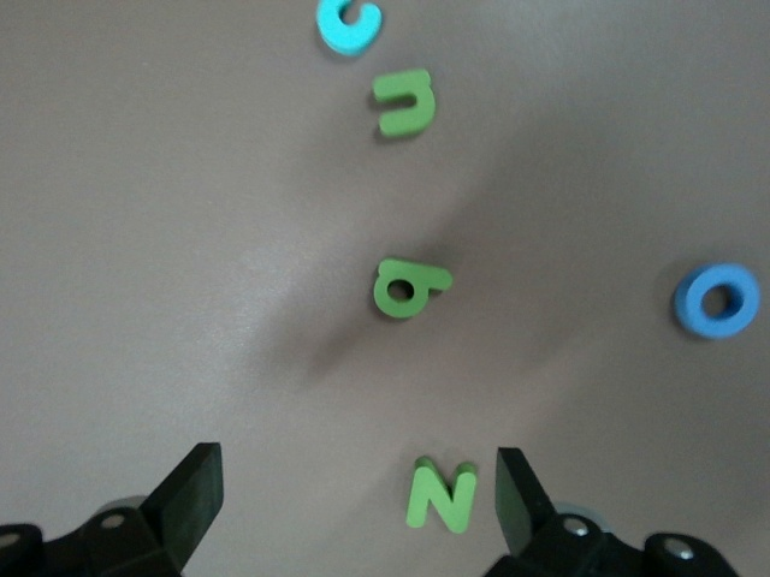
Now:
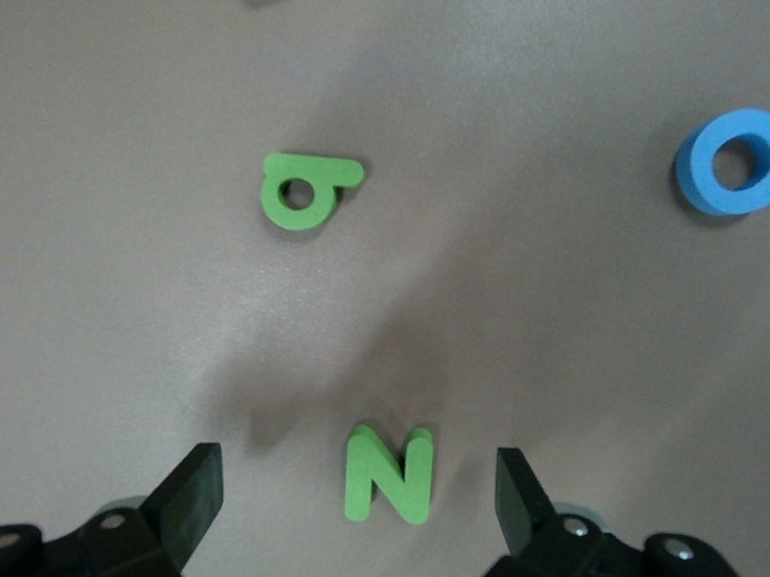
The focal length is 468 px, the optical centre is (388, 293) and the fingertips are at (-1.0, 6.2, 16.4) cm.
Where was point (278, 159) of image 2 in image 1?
[390, 264]
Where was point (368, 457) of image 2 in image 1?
[428, 482]
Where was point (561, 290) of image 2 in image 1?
[582, 374]
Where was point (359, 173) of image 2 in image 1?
[449, 281]
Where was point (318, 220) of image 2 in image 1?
[414, 312]
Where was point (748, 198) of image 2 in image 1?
[723, 327]
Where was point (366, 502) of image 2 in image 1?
[422, 514]
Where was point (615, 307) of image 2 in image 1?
[619, 389]
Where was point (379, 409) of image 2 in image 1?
[438, 448]
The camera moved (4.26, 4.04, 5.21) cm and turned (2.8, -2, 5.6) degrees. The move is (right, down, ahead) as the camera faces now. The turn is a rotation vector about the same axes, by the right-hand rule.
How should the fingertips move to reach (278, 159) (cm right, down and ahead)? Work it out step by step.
In image 1: (390, 264)
Lens distortion: small
Corrected for the turn = (390, 264) rotated by (-2.8, 2, -5.6) degrees = (405, 286)
Disparity in x = 405 − 278 = 127 px
Pixels from centre = 405 − 388 = 17 px
Depth = (focal length × move right − pixels from centre × move ahead) ÷ disparity = (468 × 4.26 − 17 × 5.21) ÷ 127 = (1993.68 − 88.57) ÷ 127 = 1905.11 ÷ 127 = 15.0 cm
Right of the camera = (x − centre x) × depth ÷ focal length = (278 − 388) × 15.0 ÷ 468 = -3.5 cm
Down from the camera = (y − centre y) × depth ÷ focal length = (159 − 293) × 15.0 ÷ 468 = -4.3 cm
Offset = (right, down, depth) − fingertips = (-3.5, -4.3, 15.0) − (-1.0, 6.2, 16.4) = (-2.5, -10.5, -1.4) cm
Between the fingers? no
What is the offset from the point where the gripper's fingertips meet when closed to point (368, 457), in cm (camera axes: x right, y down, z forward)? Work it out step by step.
In image 1: (428, 482)
Lens distortion: small
Corrected for the turn = (428, 482) rotated by (-2.8, 2, -5.6) degrees = (465, 504)
Disparity in x = 465 − 368 = 97 px
Pixels from centre = 465 − 388 = 77 px
Depth = (focal length × move right − pixels from centre × move ahead) ÷ disparity = (468 × 4.26 − 77 × 5.21) ÷ 97 = (1993.68 − 401.17) ÷ 97 = 1592.51 ÷ 97 = 16.4 cm
Right of the camera = (x − centre x) × depth ÷ focal length = (368 − 388) × 16.4 ÷ 468 = -0.7 cm
Down from the camera = (y − centre y) × depth ÷ focal length = (457 − 293) × 16.4 ÷ 468 = 5.7 cm
Offset = (right, down, depth) − fingertips = (-0.7, 5.7, 16.4) − (-1.0, 6.2, 16.4) = (0.3, -0.5, 0.0) cm
Between the fingers? yes
